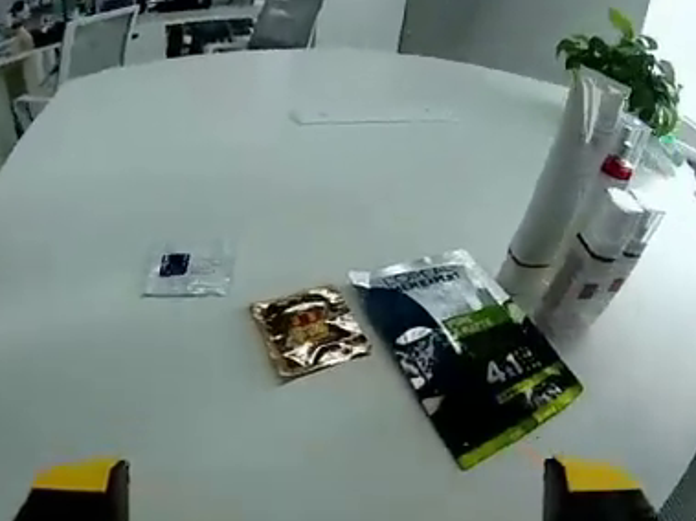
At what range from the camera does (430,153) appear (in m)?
0.490

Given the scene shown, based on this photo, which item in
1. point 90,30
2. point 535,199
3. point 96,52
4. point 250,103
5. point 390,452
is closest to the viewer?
point 390,452

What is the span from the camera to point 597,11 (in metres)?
1.779

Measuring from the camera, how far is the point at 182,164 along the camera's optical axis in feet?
1.310

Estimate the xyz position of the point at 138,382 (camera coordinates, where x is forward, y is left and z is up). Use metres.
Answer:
(0.200, 0.126, -0.071)

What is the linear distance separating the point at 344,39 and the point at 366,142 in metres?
2.613

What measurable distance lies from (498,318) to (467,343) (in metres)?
0.042

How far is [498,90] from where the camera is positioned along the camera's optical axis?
3.025 feet

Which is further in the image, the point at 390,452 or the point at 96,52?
the point at 96,52

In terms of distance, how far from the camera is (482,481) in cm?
18.0

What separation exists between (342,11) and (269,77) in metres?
2.292

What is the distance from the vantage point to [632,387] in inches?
9.25

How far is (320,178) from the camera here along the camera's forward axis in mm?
399

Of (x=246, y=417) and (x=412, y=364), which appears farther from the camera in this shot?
(x=412, y=364)

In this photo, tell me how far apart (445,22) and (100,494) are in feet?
12.167

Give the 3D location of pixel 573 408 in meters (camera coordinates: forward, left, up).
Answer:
(0.219, -0.157, -0.098)

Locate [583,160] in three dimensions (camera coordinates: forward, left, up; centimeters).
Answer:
(21.9, -15.7, 7.0)

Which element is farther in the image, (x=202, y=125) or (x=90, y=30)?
(x=90, y=30)

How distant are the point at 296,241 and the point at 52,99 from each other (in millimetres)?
751

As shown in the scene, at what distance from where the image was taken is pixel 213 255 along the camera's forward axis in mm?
290

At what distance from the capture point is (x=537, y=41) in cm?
228.3

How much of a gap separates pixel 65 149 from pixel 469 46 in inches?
127.94

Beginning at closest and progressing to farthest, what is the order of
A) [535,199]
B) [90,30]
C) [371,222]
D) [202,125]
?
[535,199], [371,222], [202,125], [90,30]
